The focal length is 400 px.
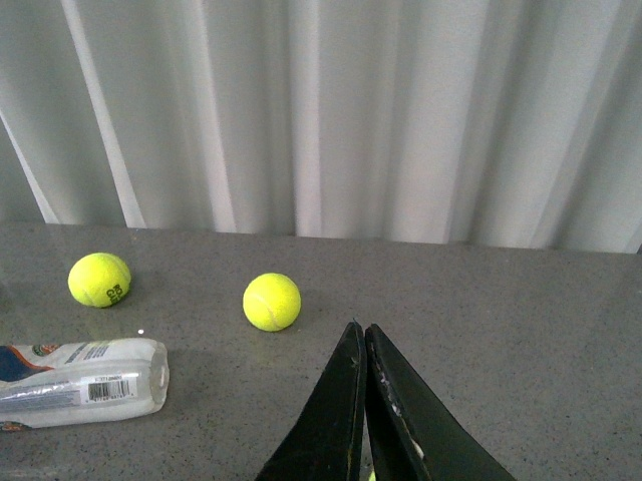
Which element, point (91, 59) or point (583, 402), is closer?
point (583, 402)

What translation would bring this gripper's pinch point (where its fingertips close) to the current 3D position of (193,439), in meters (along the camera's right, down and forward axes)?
(-0.124, 0.154, 0.260)

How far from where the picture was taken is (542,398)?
405 mm

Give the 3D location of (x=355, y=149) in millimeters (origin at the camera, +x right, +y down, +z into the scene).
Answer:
(51, -143, 595)

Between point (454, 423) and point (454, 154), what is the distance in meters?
0.553

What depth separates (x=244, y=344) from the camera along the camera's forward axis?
46.2 centimetres

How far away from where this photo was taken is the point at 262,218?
68.0 cm

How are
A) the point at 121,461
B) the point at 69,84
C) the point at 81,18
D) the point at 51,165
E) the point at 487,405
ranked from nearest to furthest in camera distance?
the point at 121,461 < the point at 487,405 < the point at 81,18 < the point at 69,84 < the point at 51,165

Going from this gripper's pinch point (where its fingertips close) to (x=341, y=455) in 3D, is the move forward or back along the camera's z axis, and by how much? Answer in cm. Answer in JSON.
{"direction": "back", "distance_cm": 4.0}

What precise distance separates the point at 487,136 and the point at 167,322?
20.29 inches

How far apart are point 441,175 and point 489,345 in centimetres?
25.3

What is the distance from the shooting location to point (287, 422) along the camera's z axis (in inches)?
14.81

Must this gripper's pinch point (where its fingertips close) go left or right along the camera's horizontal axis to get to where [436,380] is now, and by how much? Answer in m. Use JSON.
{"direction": "right", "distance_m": 0.114}

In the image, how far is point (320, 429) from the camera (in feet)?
0.214

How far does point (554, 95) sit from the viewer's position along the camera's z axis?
1.727ft

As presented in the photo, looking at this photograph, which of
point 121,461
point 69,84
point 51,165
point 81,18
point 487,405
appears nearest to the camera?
point 121,461

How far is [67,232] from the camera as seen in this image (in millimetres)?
671

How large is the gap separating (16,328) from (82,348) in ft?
0.584

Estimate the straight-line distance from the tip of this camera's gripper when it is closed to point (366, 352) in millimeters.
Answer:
13

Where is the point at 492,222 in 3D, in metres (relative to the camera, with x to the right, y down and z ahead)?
(0.282, -0.037, 0.657)

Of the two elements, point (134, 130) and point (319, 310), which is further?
point (134, 130)

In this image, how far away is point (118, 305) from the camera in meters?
0.520

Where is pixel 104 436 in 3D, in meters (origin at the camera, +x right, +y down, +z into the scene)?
(-0.199, 0.176, 0.364)

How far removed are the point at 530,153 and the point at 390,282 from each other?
0.907 ft

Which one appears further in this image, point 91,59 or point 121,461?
point 91,59

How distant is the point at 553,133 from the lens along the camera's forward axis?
0.550 metres

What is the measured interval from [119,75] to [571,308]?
0.686 m
